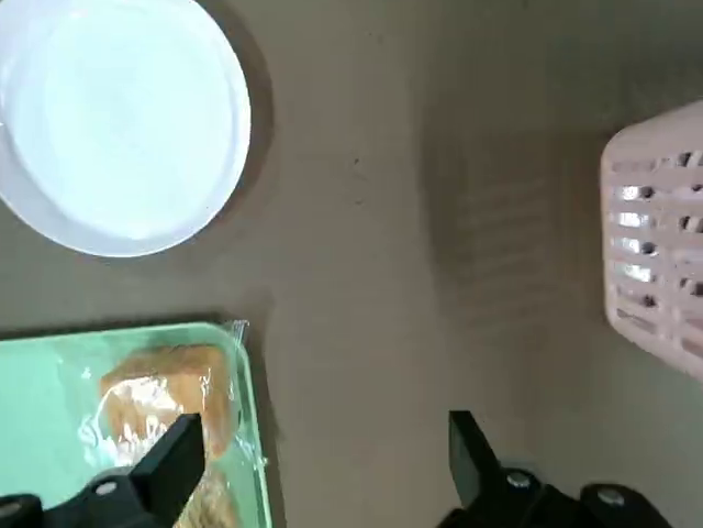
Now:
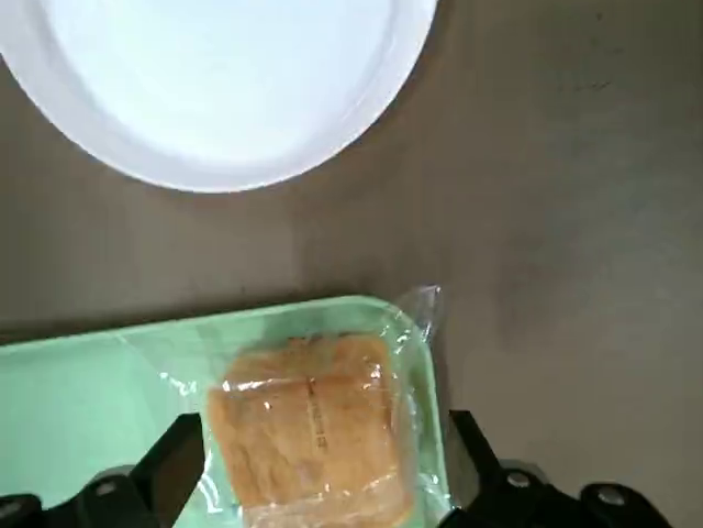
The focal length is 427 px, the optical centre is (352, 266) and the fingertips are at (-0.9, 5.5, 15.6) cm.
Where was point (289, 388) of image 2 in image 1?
[154, 376]
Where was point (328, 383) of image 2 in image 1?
[180, 376]
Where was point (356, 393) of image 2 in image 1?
[195, 382]
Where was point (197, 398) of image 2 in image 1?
[95, 380]
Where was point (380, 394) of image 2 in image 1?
[211, 380]
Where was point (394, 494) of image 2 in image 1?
[212, 439]
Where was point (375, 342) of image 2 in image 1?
[214, 351]
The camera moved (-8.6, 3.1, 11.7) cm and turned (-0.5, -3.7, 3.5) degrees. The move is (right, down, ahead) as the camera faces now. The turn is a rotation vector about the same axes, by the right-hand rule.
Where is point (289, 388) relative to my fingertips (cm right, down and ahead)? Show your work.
In image 1: (154, 376)
Lens distortion: small
With the camera's turn undone = (154, 376) rotated by (0.5, 3.7, -3.5) degrees = (194, 380)
Parallax in x = 194 - 289 = -95 px
Pixels from centre = 194 - 352 = -158 px
Depth = (focal length * move right - pixels from centre * move ahead) / parallax = (427 * (-8.6) - (-158) * 11.7) / (-95) = (-3672.2 - (-1848.6)) / (-95) = -1823.6 / (-95) = 19.2 cm
Right of the camera = (x - centre x) * depth / focal length = (289 - 352) * 19.2 / 427 = -2.8 cm
Down from the camera = (y - centre y) * depth / focal length = (388 - 266) * 19.2 / 427 = 5.5 cm
Offset = (right, down, depth) - fingertips = (-2.8, 5.5, 19.2) - (-0.9, 5.5, 15.6) = (-1.9, 0.0, 3.6) cm
Would closing now pinch that exact spot? no
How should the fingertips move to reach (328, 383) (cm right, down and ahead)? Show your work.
In image 1: (180, 376)
Lens distortion: small
With the camera's turn undone = (180, 376) rotated by (0.5, 3.7, -3.5) degrees = (218, 379)
Parallax in x = 218 - 328 = -110 px
Pixels from centre = 218 - 352 = -134 px
Depth = (focal length * move right - pixels from centre * move ahead) / parallax = (427 * (-8.6) - (-134) * 11.7) / (-110) = (-3672.2 - (-1567.8)) / (-110) = -2104.4 / (-110) = 19.1 cm
Right of the camera = (x - centre x) * depth / focal length = (328 - 352) * 19.1 / 427 = -1.1 cm
Down from the camera = (y - centre y) * depth / focal length = (383 - 266) * 19.1 / 427 = 5.2 cm
Offset = (right, down, depth) - fingertips = (-1.1, 5.2, 19.1) - (-0.9, 5.5, 15.6) = (-0.2, -0.3, 3.5) cm
Would closing now pinch that exact spot? no
